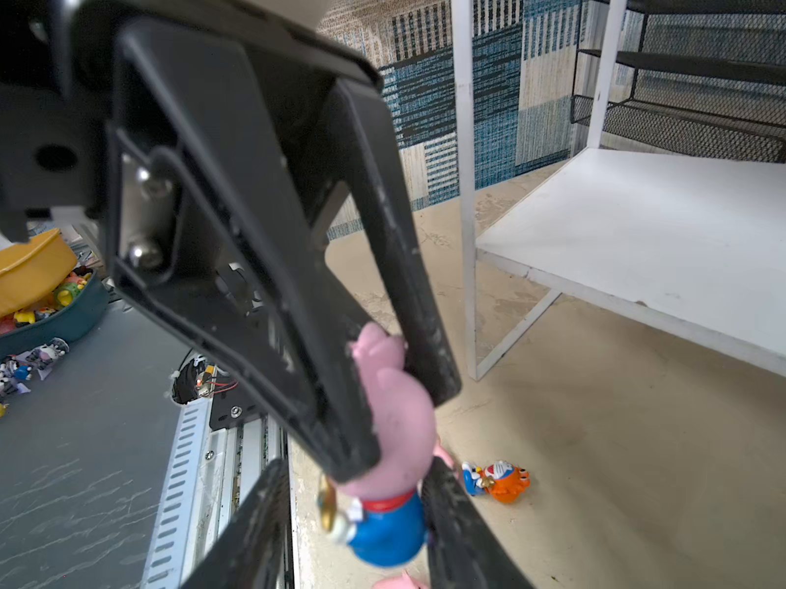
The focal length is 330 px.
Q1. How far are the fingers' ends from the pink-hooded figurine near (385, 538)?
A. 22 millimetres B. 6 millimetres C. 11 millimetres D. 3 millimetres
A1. A.

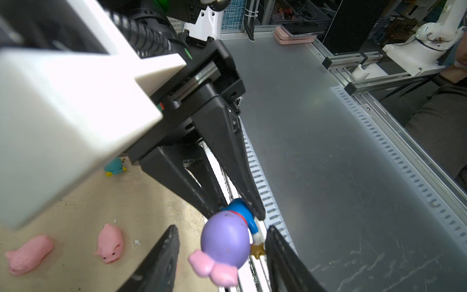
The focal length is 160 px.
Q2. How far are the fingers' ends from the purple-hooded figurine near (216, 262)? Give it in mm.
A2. 14 millimetres

